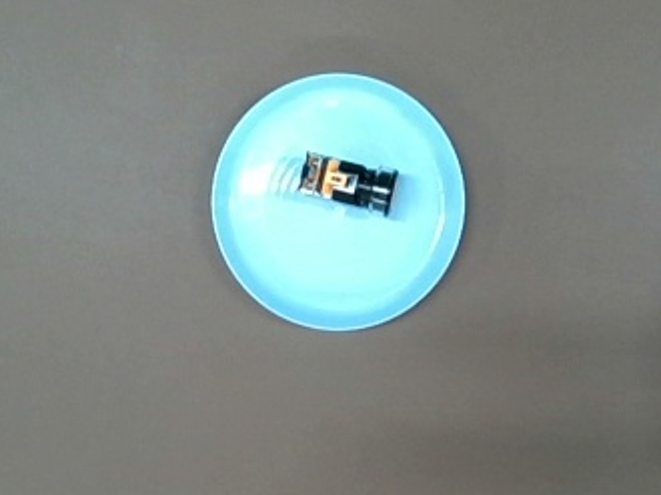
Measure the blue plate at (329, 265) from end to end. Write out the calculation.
Physical size ≈ 18.5 cm
Edge pixels: (338, 75), (338, 329)
Size in pixels = 329 − 75 = 254 px
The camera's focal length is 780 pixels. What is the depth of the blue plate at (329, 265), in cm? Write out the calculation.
Distance = focal length × physical size ÷ size in pixels = 780 × 18.5 ÷ 254 = 56.8 cm
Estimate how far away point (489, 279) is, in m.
0.596
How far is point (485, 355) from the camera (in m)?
0.604
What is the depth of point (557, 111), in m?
0.577
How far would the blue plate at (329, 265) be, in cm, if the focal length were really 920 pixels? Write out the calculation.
Distance = focal length × physical size ÷ size in pixels = 920 × 18.5 ÷ 254 = 67.0 cm
